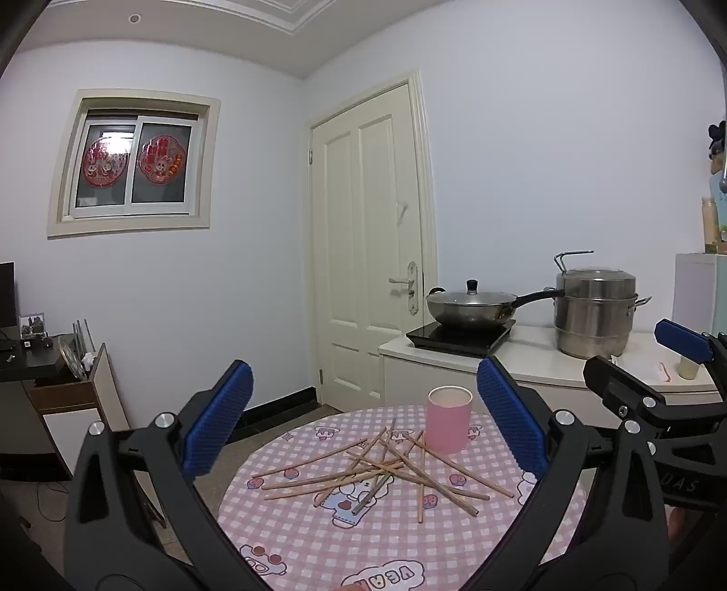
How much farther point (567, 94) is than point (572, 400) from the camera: 0.25 m.
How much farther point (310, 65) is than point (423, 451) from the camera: 1.24 m.
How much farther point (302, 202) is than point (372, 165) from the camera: 0.41 m.
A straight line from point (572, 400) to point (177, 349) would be 1.74 m long.
